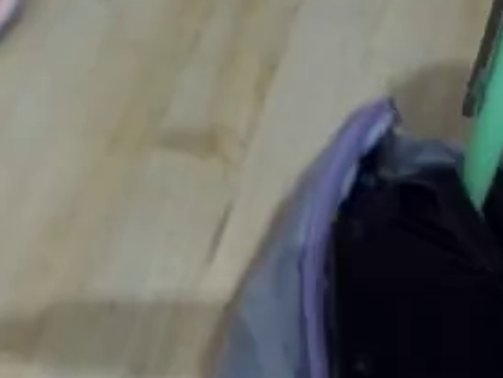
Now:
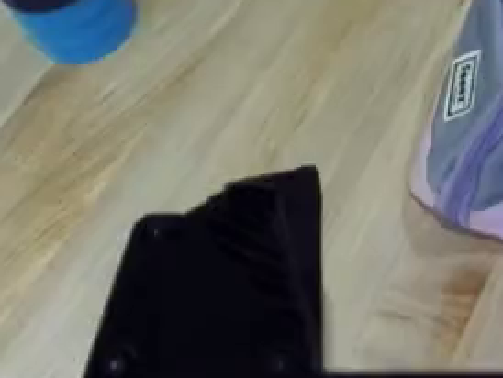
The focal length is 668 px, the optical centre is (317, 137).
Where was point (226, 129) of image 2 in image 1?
out of view
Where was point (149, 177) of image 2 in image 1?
out of view
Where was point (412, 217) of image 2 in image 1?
out of view
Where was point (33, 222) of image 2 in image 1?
out of view
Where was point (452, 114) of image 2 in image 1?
out of view
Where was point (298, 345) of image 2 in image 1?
on the gripper
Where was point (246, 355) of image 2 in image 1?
on the gripper
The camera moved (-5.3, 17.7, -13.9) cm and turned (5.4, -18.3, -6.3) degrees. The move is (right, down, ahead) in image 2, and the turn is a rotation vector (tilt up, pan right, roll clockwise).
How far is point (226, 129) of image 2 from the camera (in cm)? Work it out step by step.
Match in image 1: out of view, so can't triangulate
Estimated depth ≈ 42.6 cm
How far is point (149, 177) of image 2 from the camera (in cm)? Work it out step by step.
Match in image 1: out of view, so can't triangulate
Estimated depth ≈ 41.5 cm
